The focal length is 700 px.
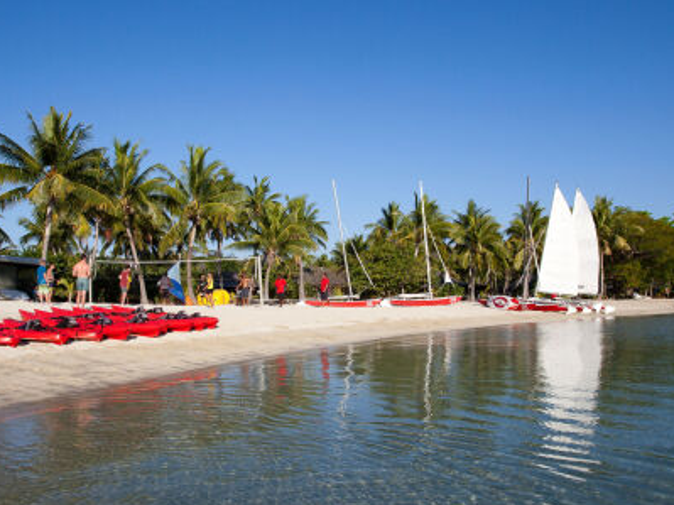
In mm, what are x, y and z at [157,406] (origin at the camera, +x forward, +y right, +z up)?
(11314, -2789, -2413)

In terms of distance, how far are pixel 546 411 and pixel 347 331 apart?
17.0 metres

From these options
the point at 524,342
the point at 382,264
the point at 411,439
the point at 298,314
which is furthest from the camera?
the point at 382,264

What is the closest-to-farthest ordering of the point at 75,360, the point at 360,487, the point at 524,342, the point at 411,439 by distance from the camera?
the point at 360,487 → the point at 411,439 → the point at 75,360 → the point at 524,342

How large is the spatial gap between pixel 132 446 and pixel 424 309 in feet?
97.6

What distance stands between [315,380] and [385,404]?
3.11m

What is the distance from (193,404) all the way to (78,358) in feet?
17.4

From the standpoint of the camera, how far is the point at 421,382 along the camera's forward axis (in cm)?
1386

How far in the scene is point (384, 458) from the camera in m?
7.90

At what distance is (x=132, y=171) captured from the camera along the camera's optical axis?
3438 centimetres

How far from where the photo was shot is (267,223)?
4088cm

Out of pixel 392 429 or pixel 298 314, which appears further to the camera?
pixel 298 314

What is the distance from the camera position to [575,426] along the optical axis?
938cm

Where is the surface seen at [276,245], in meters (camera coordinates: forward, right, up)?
(40.54, -3.43, 0.39)

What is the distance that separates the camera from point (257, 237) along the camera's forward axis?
41037 millimetres

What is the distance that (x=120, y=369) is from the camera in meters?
15.3

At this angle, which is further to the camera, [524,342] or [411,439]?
[524,342]

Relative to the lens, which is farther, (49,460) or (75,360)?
(75,360)

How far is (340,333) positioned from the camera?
2642 cm

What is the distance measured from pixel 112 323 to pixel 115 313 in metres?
2.46

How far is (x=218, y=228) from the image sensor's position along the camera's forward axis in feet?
130

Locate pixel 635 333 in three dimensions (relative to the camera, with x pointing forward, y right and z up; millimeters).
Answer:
(28318, 12476, -3398)

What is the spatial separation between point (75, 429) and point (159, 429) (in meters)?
1.08
